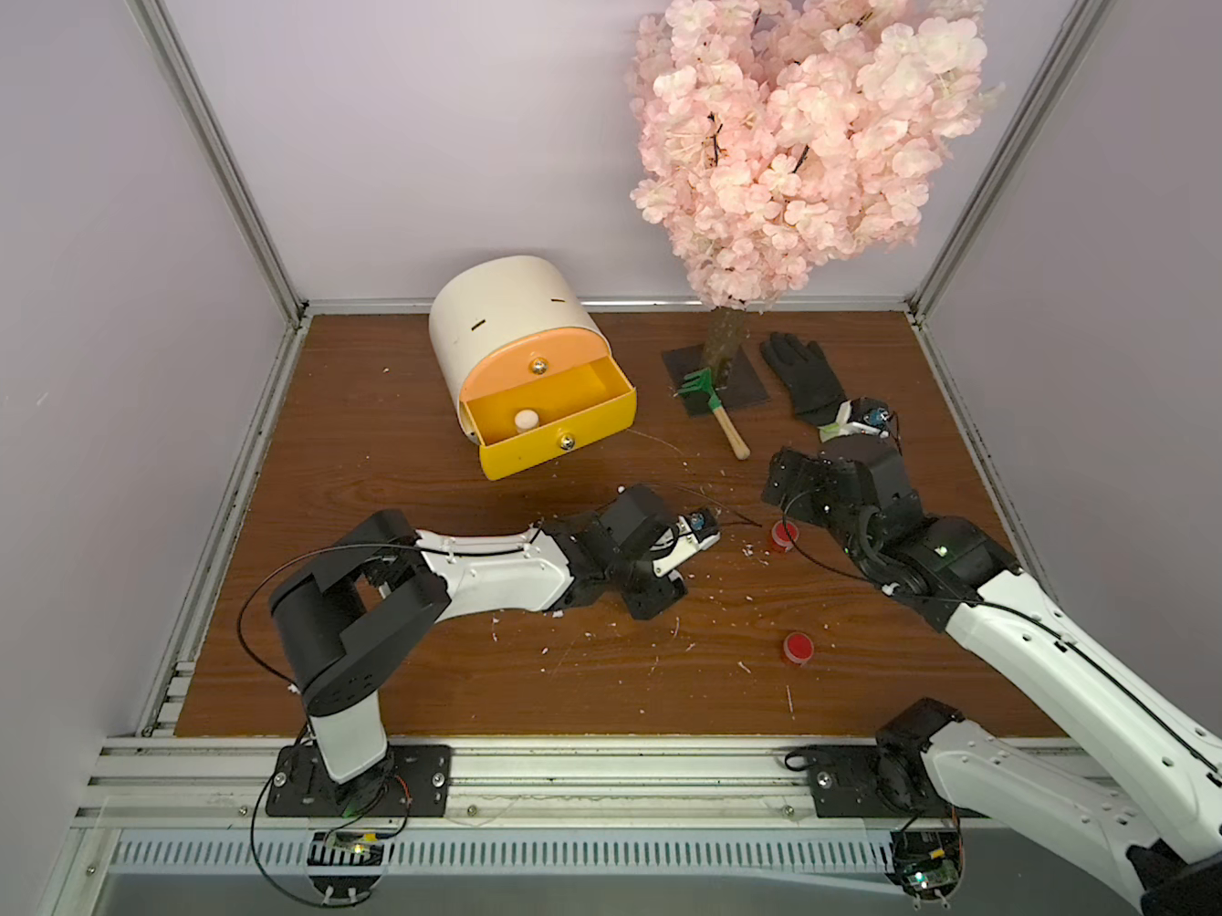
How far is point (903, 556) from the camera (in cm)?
53.5
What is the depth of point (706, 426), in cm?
105.7
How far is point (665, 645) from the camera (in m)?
0.846
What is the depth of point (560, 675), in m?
0.827
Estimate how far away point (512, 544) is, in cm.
60.1
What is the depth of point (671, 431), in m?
1.069
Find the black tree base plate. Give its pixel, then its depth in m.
(740, 386), 1.105 m
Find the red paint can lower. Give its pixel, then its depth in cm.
(799, 646), 81.4 cm
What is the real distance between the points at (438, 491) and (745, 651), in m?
0.476
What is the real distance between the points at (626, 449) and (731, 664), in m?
0.342
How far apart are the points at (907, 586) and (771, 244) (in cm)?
34.2
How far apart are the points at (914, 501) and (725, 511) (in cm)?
40.7
